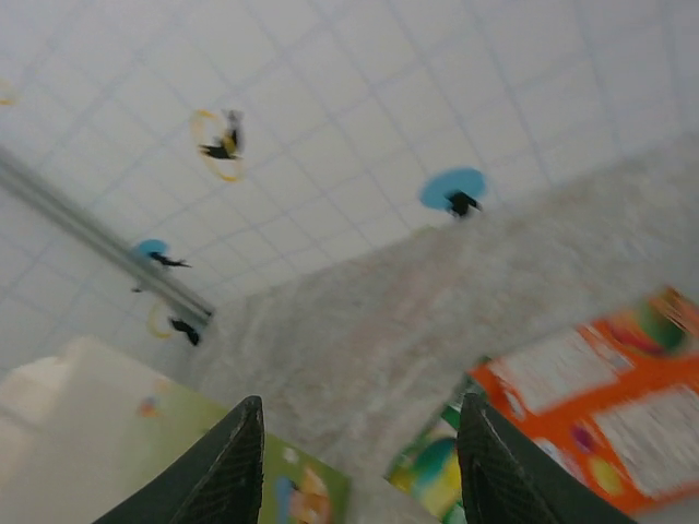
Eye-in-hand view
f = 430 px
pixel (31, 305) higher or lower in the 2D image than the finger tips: Higher.
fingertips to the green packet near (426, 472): 0.267 m.
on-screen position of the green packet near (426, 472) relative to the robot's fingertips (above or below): Below.
